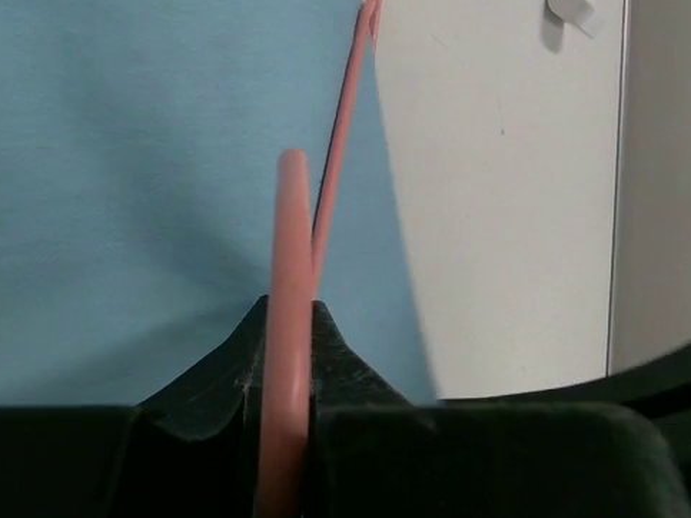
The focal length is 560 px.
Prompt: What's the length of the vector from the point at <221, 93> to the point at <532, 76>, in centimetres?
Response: Roughly 24.4 cm

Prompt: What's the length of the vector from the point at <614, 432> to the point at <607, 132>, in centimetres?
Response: Roughly 46.7 cm

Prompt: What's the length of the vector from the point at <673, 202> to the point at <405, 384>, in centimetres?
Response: Roughly 37.0 cm

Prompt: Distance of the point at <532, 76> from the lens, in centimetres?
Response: Roughly 35.6 cm

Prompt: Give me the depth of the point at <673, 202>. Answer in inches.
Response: Roughly 20.2 in

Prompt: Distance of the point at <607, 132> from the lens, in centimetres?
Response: Roughly 44.7 cm

